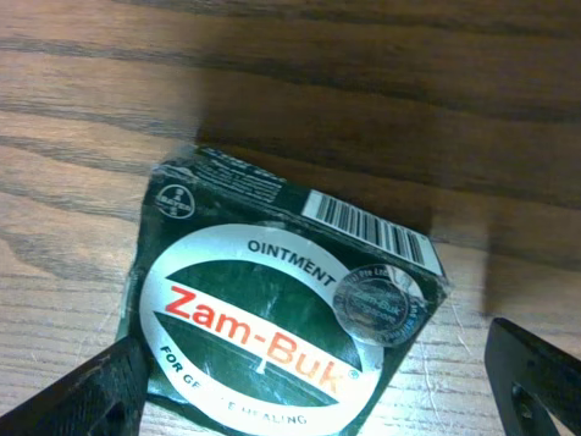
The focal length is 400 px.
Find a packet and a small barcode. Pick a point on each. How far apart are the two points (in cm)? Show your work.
Packet: at (286, 287), depth ≈ 8.0 cm
Small barcode: at (405, 243), depth ≈ 8.8 cm
Offset across the image ≈ 2.7 cm
Depth offset = 8.8 − 8.0 = 0.8 cm
Distance = √(offset across the image² + depth offset²) = √(2.7² + 0.8²) = 2.8 cm
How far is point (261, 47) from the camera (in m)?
0.09
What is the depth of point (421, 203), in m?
0.10
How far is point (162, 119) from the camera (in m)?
0.10
